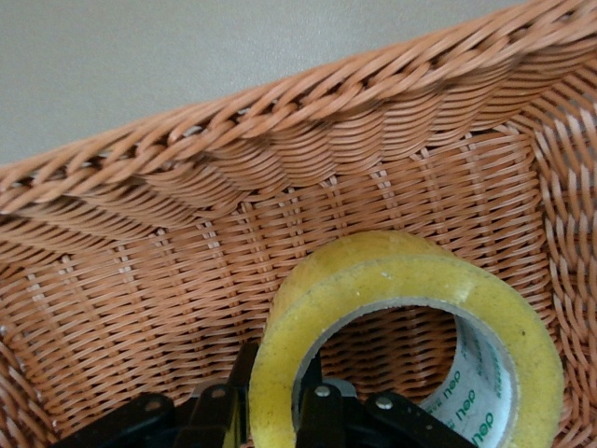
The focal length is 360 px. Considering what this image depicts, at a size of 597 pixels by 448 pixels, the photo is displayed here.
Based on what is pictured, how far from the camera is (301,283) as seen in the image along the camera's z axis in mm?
133

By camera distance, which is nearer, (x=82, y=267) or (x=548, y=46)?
(x=548, y=46)

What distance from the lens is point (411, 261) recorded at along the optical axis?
0.116m

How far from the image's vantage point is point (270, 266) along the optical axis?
175mm

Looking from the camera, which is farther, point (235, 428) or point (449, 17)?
point (449, 17)

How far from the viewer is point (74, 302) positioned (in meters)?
0.178

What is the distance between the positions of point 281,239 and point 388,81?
3.53 inches

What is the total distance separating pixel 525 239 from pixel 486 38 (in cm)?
10.8

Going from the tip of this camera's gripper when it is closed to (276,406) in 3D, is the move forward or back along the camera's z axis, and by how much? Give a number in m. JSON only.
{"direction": "back", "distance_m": 0.042}

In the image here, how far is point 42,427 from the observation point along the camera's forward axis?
18.6cm

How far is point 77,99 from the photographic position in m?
0.160

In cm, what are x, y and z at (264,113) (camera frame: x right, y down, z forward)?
(-1.1, -3.4, 10.8)

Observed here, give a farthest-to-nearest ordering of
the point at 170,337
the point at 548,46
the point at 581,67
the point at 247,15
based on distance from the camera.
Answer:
the point at 170,337 > the point at 247,15 > the point at 581,67 > the point at 548,46

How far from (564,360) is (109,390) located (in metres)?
0.240

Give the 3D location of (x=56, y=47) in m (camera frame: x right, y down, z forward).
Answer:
(-0.107, -0.079, 0.156)

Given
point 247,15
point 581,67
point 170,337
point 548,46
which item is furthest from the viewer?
point 170,337

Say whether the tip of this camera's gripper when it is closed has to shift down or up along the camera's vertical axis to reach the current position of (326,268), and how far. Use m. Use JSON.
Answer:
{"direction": "up", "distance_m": 0.048}

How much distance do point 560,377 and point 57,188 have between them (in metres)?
0.175

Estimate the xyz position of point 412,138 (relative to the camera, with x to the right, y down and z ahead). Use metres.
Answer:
(0.046, -0.037, 0.149)

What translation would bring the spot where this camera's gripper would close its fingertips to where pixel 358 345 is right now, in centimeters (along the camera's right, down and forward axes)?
(4.0, -0.2, 2.0)

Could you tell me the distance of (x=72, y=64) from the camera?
0.157 meters

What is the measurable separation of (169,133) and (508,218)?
0.155 meters

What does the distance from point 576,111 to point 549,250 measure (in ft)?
0.220

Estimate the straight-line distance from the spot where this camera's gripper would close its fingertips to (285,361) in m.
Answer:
0.047

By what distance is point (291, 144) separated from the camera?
12.6 cm

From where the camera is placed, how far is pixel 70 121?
0.162 metres

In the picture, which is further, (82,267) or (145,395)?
(82,267)
